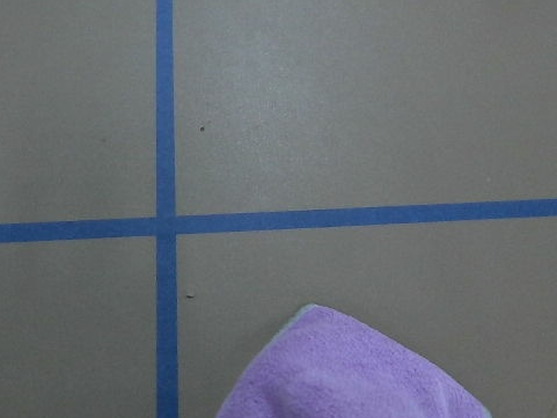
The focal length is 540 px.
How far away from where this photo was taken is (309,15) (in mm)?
334

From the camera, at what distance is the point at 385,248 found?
0.283 m

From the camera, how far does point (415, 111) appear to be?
31.6cm

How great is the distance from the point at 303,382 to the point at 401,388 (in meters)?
0.052

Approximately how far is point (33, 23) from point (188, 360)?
0.217m

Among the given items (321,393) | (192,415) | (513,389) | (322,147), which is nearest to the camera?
(321,393)

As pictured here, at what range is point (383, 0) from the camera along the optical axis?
34.5cm

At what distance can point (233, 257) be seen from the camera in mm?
271

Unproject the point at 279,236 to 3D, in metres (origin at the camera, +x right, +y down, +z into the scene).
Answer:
(0.000, 0.014, 0.278)

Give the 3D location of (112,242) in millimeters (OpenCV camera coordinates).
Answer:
(-84, 17, 267)

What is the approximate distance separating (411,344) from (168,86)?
191 millimetres

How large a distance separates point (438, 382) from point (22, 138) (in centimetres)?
24.2

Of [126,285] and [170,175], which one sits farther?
[170,175]

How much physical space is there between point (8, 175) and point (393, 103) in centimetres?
21.7

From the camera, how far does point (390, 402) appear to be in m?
0.208

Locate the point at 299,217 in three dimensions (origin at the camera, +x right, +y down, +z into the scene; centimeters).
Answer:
(1.1, 0.4, 28.4)

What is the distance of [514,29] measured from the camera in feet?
1.140

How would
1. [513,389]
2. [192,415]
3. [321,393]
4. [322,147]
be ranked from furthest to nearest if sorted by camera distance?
[322,147] > [513,389] > [192,415] > [321,393]

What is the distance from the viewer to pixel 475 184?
303 mm

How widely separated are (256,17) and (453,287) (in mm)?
194

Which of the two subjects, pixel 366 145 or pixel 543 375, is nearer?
pixel 543 375

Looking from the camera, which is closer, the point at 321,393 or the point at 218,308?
the point at 321,393

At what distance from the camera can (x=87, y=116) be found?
11.47 inches
